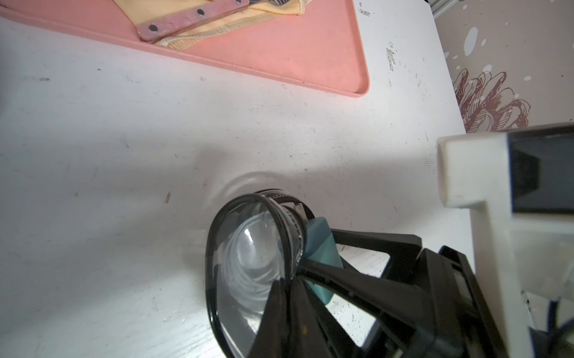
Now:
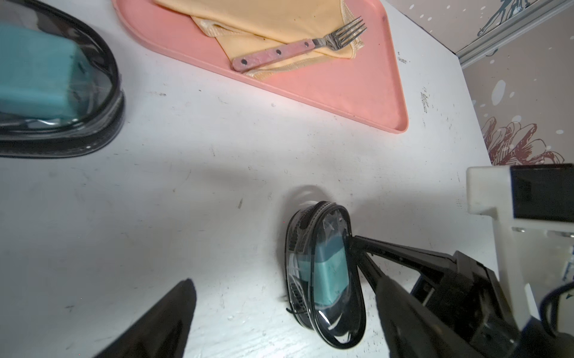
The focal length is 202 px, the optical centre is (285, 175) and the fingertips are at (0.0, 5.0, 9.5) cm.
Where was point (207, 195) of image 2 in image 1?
[122, 194]
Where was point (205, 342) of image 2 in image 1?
[137, 349]
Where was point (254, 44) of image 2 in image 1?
[168, 4]
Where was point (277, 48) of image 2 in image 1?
[199, 8]
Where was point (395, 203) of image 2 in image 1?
[357, 172]
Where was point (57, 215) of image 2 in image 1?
out of view
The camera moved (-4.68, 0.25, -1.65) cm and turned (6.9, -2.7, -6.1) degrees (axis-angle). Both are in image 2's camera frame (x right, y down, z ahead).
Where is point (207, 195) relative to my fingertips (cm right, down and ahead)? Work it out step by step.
Match in image 1: (122, 194)
Lens distortion: small
Corrected for the turn = (122, 194) rotated by (-6.9, 2.7, 6.1) degrees = (133, 201)
Parallax in x = 133 − 207 = -74 px
Pixels from centre = 133 − 285 = -152 px
Depth = (focal length × move right − pixels from centre × move ahead) / parallax = (202 × (-4.68) − (-152) × (-1.65)) / (-74) = (-945.36 − 250.8) / (-74) = -1196.16 / (-74) = 16.2 cm
Right of the camera = (x − centre x) × depth / focal length = (207 − 285) × 16.2 / 202 = -6.3 cm
Down from the camera = (y − centre y) × depth / focal length = (195 − 175) × 16.2 / 202 = 1.6 cm
Offset = (right, down, depth) − fingertips = (-6.3, 1.6, 16.2) − (0.0, 5.0, 9.5) = (-6.3, -3.4, 6.7) cm
If I closed now, would that point be between the fingertips? no
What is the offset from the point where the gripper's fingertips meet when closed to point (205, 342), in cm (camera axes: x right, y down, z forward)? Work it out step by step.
Match in image 1: (137, 349)
Lens distortion: small
Corrected for the turn = (137, 349) rotated by (-6.9, 2.7, 6.1) degrees = (115, 370)
Parallax in x = 115 − 205 = -90 px
Pixels from centre = 115 − 285 = -170 px
Depth = (focal length × move right − pixels from centre × move ahead) / parallax = (202 × (-4.68) − (-170) × (-1.65)) / (-90) = (-945.36 − 280.5) / (-90) = -1225.86 / (-90) = 13.6 cm
Right of the camera ≈ -5.4 cm
Down from the camera ≈ 10.6 cm
Offset = (right, down, depth) − fingertips = (-5.4, 10.6, 13.6) − (0.0, 5.0, 9.5) = (-5.4, 5.6, 4.1) cm
If I closed now, would that point be between the fingertips? no
